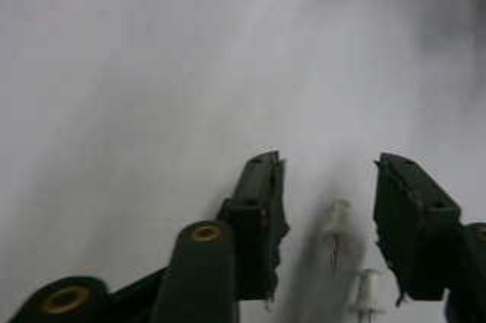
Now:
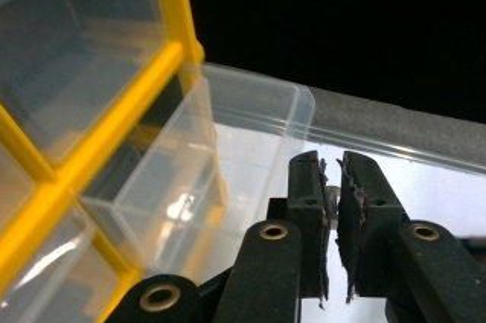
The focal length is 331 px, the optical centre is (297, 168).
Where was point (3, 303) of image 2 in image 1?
out of view
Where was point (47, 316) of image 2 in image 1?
out of view
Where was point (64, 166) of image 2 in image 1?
out of view
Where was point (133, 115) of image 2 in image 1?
out of view
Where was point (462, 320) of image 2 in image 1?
on the gripper
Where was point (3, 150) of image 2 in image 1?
out of view
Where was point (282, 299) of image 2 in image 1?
on the gripper
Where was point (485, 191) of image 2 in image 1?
out of view
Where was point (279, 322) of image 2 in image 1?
on the gripper
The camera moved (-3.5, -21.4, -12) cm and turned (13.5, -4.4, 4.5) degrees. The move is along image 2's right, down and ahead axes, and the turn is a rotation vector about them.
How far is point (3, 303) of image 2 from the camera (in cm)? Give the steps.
In image 1: out of view, so can't triangulate
Depth ≈ 12.2 cm
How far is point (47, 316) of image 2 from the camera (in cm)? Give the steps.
In image 1: out of view, so can't triangulate
Depth ≈ 15.4 cm
